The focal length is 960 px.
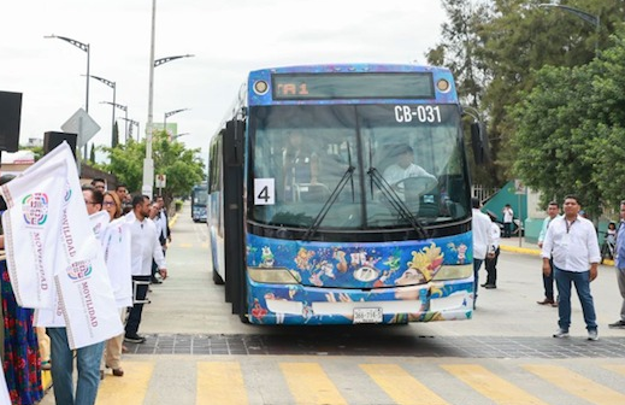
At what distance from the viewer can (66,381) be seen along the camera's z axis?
22.5ft

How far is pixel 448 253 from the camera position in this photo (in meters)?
11.7

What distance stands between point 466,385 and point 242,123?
4071 mm

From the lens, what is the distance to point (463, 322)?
15311 mm

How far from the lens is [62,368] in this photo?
6796 mm

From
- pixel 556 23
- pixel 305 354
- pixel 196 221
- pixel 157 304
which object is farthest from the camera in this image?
pixel 196 221

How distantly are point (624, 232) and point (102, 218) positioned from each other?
8.70 m

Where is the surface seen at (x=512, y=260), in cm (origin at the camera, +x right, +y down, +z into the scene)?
(688, 201, 3404)

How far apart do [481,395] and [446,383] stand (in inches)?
25.2

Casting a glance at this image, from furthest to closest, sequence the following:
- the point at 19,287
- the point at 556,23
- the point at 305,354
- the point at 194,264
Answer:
1. the point at 556,23
2. the point at 194,264
3. the point at 305,354
4. the point at 19,287

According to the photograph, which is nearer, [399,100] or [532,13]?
[399,100]

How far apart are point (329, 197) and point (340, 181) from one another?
0.24 meters

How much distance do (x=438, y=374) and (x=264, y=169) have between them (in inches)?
126

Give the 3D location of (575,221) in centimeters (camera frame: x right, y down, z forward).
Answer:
(364, 26, 1378)

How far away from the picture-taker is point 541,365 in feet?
36.8

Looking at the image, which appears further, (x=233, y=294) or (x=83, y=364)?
(x=233, y=294)

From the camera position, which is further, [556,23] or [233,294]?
[556,23]

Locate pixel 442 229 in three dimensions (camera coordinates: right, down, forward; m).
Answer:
(1.54, 0.32, 11.68)

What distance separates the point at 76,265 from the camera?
6356 millimetres

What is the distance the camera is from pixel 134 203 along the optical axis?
43.4ft

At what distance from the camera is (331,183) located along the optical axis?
11592mm

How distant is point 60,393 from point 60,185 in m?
1.71

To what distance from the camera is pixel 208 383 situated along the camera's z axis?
951cm
